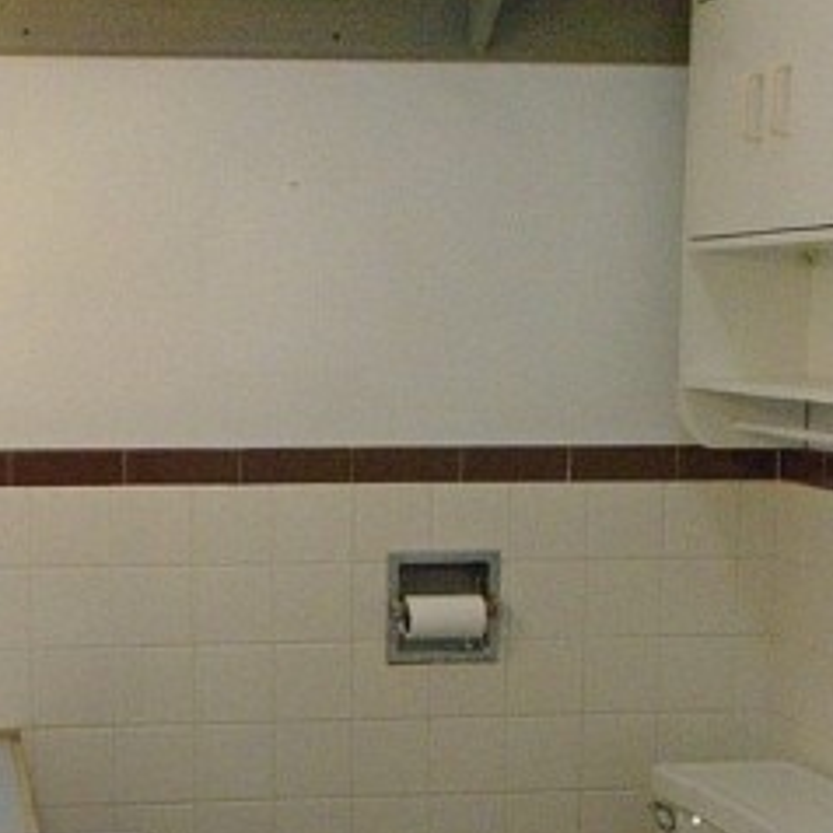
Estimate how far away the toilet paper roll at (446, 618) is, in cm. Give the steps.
Edges: (402, 619), (490, 618)
Real size ~ 13.1 cm
Apparent size = sqrt((490 - 402)**2 + (619 - 618)**2) = 88 px
Focal length ~ 1800 px
Depth = focal length * real size / apparent size = 1800 * 13.1 / 88 = 268.0 cm
